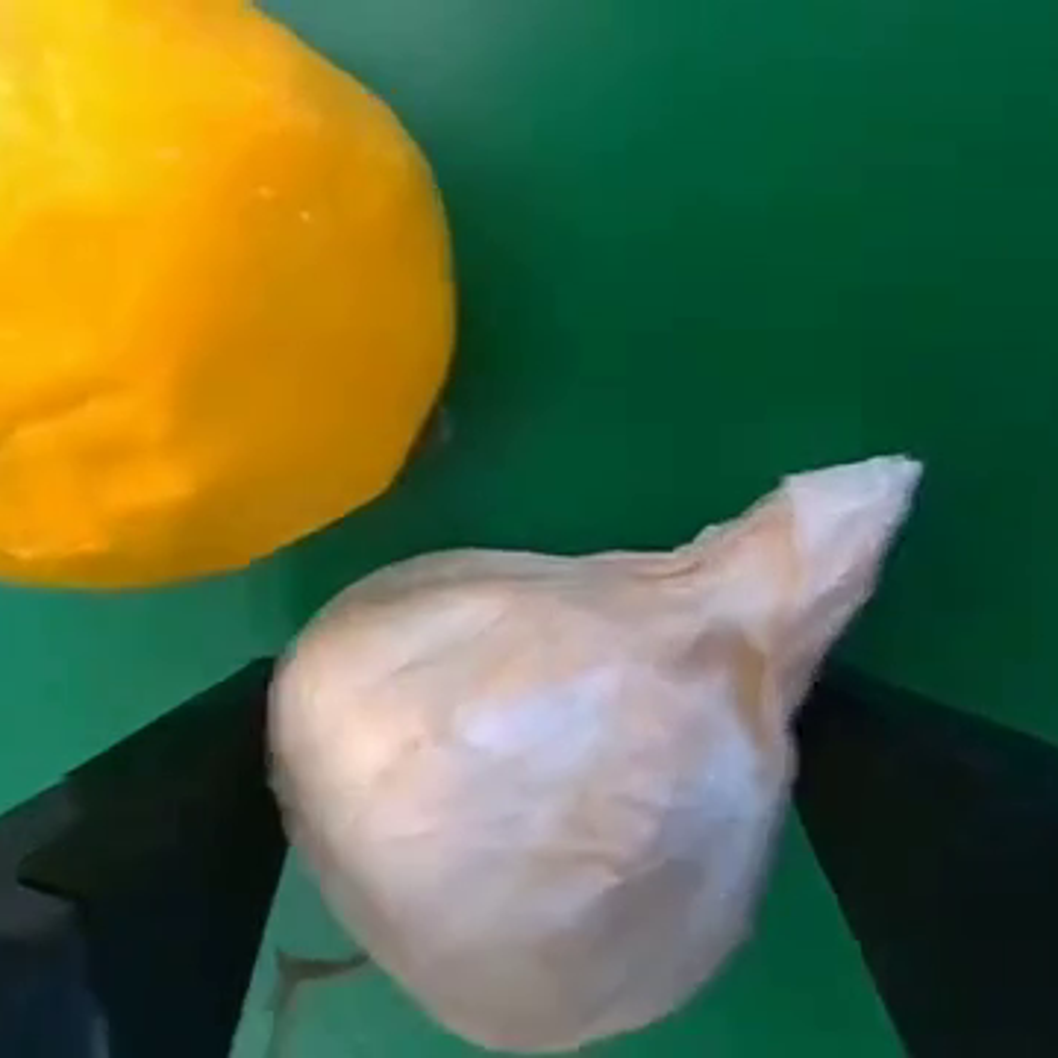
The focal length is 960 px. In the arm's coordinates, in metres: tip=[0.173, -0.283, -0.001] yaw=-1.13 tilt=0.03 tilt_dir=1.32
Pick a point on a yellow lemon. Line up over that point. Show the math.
Yellow lemon: at (4, 251)
Spot straight below the gripper: (533, 704)
Gap right in the picture ~ -0.034 m
Gap up in the picture ~ 0.052 m
Picture right, in the arm's axes = (cos(yaw), sin(yaw)) = (cos(-1.13), sin(-1.13)) = (0.427, -0.904)
Picture up, in the arm's axes = (-sin(yaw), cos(yaw)) = (0.904, 0.427)
Move = gap right * picture right + gap up * picture up = -0.034 * (0.427, -0.904) + 0.052 * (0.904, 0.427) = (0.032, 0.053) m
Target = tip + move = (0.173, -0.283) + (0.032, 0.053) = (0.205, -0.230) m
Distance to move = sqrt(0.032**2 + 0.053**2) = 0.062 m
Lined up before the move (within 0.02 m)? 0.062 >= 0.02, so no
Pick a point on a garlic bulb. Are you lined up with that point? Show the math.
Garlic bulb: at (533, 703)
Spot straight below the gripper: (533, 704)
Gap right in the picture ~ -0.003 m
Gap up in the picture ~ 0.018 m
Picture right, in the arm's axes = (cos(yaw), sin(yaw)) = (cos(-1.13), sin(-1.13)) = (0.427, -0.904)
Picture up, in the arm's axes = (-sin(yaw), cos(yaw)) = (0.904, 0.427)
Move = gap right * picture right + gap up * picture up = -0.003 * (0.427, -0.904) + 0.018 * (0.904, 0.427) = (0.015, 0.010) m
Target = tip + move = (0.173, -0.283) + (0.015, 0.010) = (0.188, -0.273) m
Distance to move = sqrt(0.015**2 + 0.010**2) = 0.018 m
Lined up (within 0.02 m)? 0.018 < 0.02, so yes
